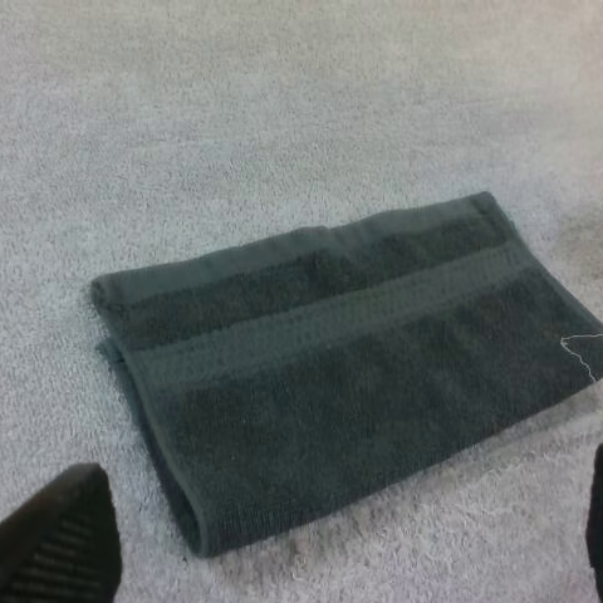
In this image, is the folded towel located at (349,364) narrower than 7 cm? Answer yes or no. No
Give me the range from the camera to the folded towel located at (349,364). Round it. 41 cm
